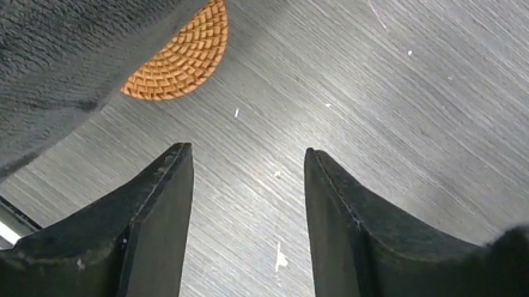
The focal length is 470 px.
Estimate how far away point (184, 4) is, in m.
0.223
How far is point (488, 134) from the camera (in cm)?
36.1
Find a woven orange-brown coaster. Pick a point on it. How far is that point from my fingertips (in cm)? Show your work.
Where the fingertips would meet: pixel (246, 154), depth: about 14.9 cm
Woven orange-brown coaster: pixel (190, 56), depth: about 34.8 cm
Ahead = object depth - fingertip depth = 34.8 - 14.9 = 19.9 cm
Right of the fingertips: about -4.4 cm
Down from the fingertips: about -5.0 cm
Straight-line distance = sqrt(ahead^2 + right^2 + down^2) = sqrt(19.9^2 + (-4.4)^2 + (-5.0)^2) = 21.0 cm
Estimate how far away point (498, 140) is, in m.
0.361
